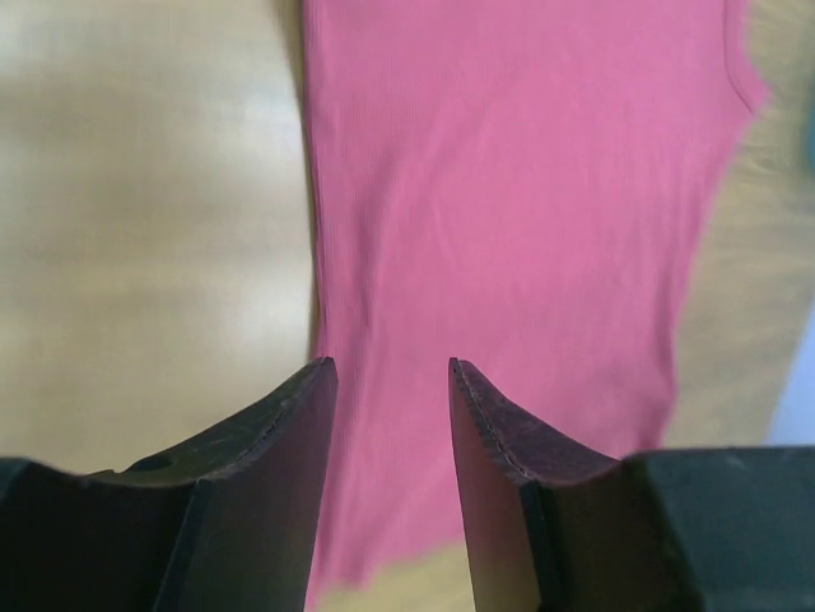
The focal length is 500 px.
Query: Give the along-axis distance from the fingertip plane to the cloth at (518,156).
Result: Along the gripper's pointing direction, the cloth at (518,156) lies ahead of the fingertips by 153 millimeters.
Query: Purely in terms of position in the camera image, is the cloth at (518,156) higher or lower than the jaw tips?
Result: In the camera image, the cloth at (518,156) appears higher than the jaw tips.
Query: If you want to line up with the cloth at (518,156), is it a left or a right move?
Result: To bring the tool in line with the cloth at (518,156), nudge it right.
